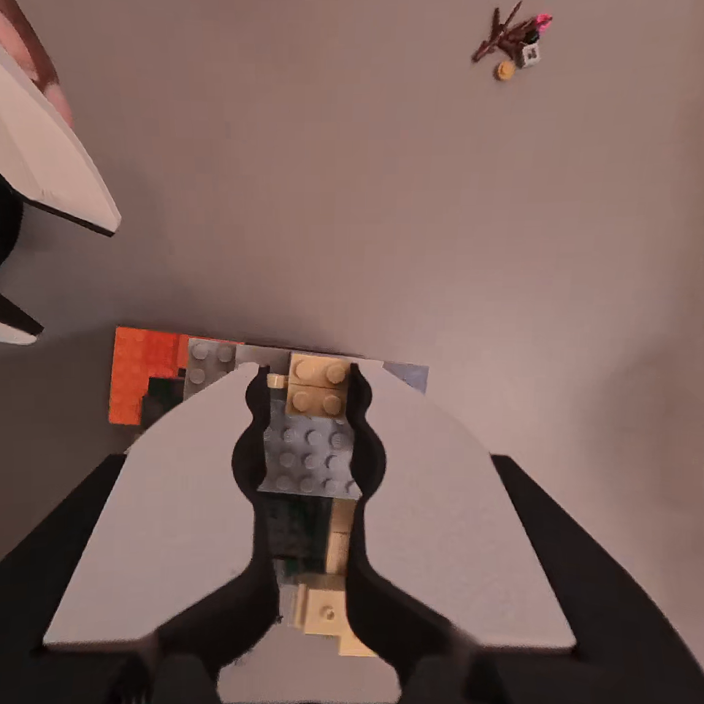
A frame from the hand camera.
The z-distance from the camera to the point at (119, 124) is 23.8 cm.
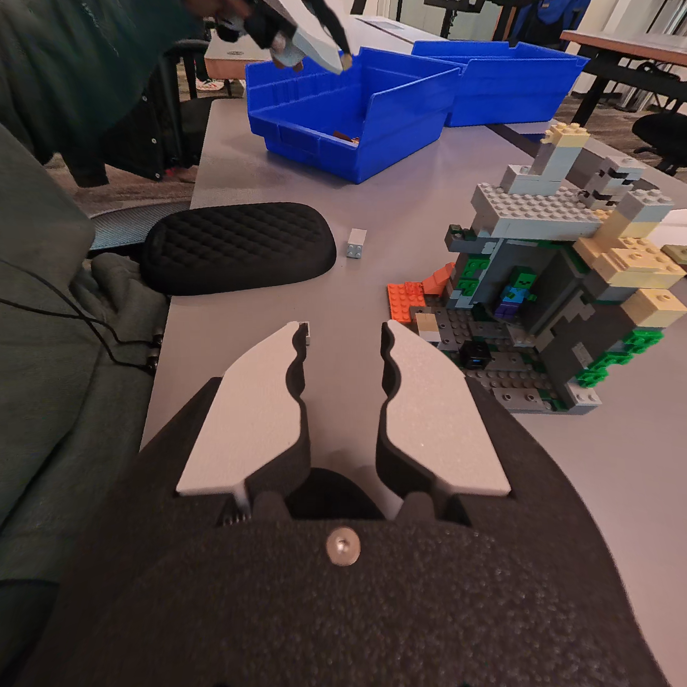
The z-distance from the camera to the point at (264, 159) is 45.4 cm.
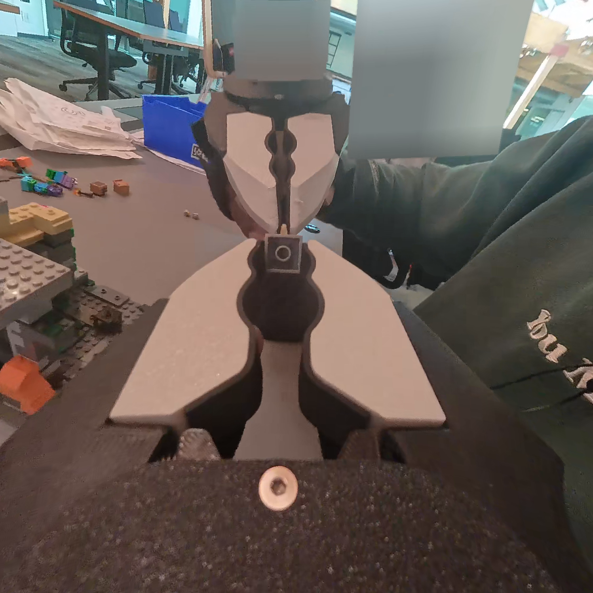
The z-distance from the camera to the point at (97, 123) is 57.8 cm.
